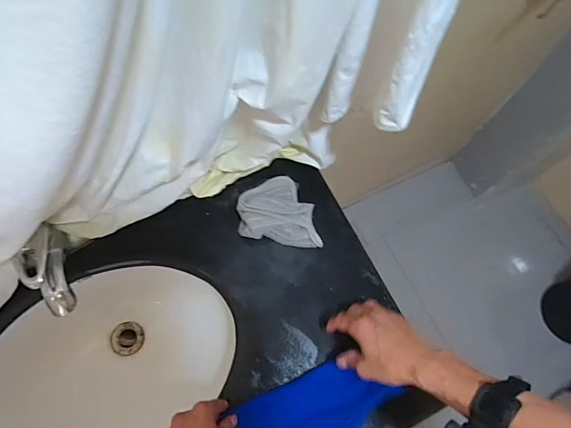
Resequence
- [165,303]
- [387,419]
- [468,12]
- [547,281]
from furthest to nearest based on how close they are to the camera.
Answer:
1. [547,281]
2. [468,12]
3. [165,303]
4. [387,419]

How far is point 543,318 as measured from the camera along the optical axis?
1426 mm

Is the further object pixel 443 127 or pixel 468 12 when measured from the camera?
pixel 443 127

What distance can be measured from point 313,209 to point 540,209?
114.6 cm

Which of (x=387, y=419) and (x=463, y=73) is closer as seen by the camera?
(x=387, y=419)

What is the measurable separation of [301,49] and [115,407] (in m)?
0.626

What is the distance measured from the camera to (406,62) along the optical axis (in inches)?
14.17

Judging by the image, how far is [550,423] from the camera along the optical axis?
1.166 feet

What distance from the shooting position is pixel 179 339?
0.750 metres

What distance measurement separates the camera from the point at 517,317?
1.498 m

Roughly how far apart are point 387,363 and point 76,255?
1.566ft

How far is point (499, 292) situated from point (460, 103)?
73.8 cm

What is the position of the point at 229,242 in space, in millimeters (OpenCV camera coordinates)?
(-92, 46, 649)

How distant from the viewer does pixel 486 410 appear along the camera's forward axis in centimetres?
38.4

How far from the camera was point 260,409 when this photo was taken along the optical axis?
1.842ft

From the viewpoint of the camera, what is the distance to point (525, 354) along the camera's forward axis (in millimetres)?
1462

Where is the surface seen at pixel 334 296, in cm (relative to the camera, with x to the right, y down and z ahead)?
(7.5, 12.7, 61.4)

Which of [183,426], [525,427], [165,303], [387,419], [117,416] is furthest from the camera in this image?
[165,303]

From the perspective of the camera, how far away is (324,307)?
0.612 meters

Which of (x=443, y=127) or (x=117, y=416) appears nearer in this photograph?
(x=117, y=416)

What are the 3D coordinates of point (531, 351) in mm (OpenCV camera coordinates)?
(885, 496, 1446)

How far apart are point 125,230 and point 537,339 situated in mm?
1468

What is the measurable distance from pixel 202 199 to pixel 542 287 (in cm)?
134.4
